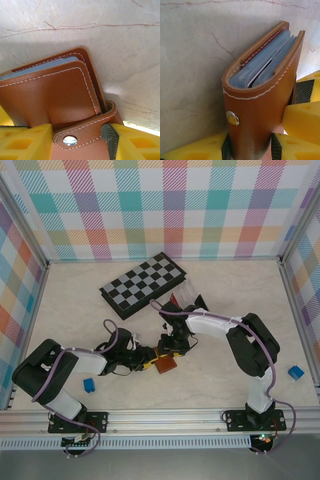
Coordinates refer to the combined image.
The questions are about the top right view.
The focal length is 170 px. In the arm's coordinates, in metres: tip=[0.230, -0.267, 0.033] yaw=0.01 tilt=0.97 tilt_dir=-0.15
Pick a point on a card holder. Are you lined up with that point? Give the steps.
Card holder: pixel (261, 104)
Spot straight below the gripper: (251, 141)
Offset right in the picture ≈ -0.004 m
Offset up in the picture ≈ 0.035 m
Picture right, in the arm's axes = (cos(yaw), sin(yaw)) = (cos(0.01), sin(0.01)) = (1.000, 0.010)
Picture up, in the arm's axes = (-sin(yaw), cos(yaw)) = (-0.010, 1.000)
Move = offset right × picture right + offset up × picture up = -0.004 × (1.000, 0.010) + 0.035 × (-0.010, 1.000) = (-0.004, 0.035) m
Target = tip + move = (0.230, -0.267) + (-0.004, 0.035) = (0.226, -0.232) m
Distance to move = √((-0.004)² + 0.035²) = 0.035 m
Lined up (within 0.02 m)? 0.035 ≥ 0.02, so no
